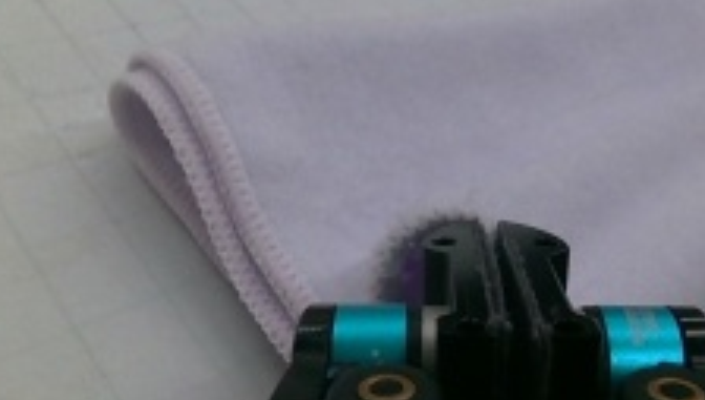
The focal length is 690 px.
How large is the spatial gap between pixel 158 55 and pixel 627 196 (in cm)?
12.9

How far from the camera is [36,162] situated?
175 mm

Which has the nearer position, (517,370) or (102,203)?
(517,370)

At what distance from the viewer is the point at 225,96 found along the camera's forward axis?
16.6 centimetres

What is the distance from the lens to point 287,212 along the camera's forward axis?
15.6cm

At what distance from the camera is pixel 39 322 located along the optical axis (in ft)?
0.474

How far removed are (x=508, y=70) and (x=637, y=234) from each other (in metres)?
0.068

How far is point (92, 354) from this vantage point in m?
0.142

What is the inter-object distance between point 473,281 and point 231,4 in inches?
7.11

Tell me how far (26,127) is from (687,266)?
0.175 m

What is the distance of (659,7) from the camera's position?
26.7 cm

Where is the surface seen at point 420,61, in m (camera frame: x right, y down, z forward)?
(0.020, -0.040, 0.201)

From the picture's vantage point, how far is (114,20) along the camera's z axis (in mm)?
223

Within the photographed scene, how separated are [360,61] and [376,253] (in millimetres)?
59

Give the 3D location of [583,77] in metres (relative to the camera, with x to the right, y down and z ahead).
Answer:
(0.080, -0.042, 0.231)

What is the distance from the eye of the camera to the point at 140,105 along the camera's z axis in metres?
0.161

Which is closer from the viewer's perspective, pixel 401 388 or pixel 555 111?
pixel 401 388

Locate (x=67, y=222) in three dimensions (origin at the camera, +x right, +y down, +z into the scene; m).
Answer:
(-0.065, 0.005, 0.165)

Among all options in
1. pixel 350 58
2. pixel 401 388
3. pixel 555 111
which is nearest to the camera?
pixel 401 388

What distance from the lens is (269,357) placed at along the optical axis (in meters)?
0.149

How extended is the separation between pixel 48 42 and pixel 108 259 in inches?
3.24

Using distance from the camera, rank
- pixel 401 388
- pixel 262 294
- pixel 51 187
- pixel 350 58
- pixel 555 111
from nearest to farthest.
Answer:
pixel 401 388
pixel 262 294
pixel 51 187
pixel 350 58
pixel 555 111

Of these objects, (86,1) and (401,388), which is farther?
(86,1)
